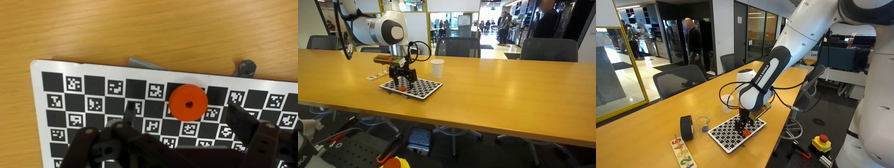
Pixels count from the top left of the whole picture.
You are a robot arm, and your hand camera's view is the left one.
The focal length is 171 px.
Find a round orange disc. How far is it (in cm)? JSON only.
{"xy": [183, 98], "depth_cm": 15.9}
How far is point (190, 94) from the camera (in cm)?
15.8
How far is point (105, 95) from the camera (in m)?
0.17
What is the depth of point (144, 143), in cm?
8.9
